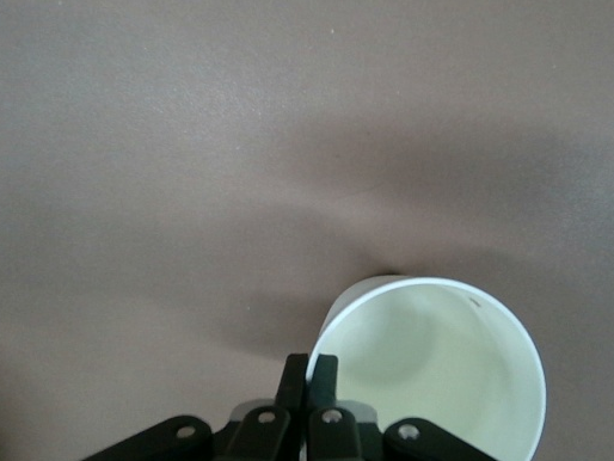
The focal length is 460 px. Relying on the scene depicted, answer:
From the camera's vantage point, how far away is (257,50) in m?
0.21

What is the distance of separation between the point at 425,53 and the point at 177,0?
11.4cm

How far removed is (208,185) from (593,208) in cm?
18.2

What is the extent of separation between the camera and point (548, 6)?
0.636ft

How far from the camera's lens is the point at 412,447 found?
10.5 cm

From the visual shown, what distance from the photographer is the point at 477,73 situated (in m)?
0.20

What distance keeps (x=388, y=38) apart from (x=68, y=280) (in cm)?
19.5

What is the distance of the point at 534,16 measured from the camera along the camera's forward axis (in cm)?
19.5

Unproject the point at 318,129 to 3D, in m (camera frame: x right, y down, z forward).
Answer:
(0.006, -0.047, 0.214)

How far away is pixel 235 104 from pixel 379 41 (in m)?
0.07

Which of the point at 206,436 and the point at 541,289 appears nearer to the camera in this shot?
the point at 206,436

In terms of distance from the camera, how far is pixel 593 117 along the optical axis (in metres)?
0.20

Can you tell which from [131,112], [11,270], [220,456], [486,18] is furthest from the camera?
[11,270]

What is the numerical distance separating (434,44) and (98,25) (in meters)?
0.15

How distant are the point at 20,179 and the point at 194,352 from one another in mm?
119

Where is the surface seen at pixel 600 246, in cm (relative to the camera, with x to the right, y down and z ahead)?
(14.0, 0.8, 21.1)

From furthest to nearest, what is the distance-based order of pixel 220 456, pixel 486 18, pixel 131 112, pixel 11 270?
1. pixel 11 270
2. pixel 131 112
3. pixel 486 18
4. pixel 220 456

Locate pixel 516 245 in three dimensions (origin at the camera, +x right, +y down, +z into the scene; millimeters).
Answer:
(100, 7, 215)

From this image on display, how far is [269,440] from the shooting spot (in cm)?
11.1

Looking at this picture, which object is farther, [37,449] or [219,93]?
[37,449]

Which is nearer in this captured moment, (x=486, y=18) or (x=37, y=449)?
(x=486, y=18)

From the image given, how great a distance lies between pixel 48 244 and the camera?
9.35 inches

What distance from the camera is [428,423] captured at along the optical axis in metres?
0.11
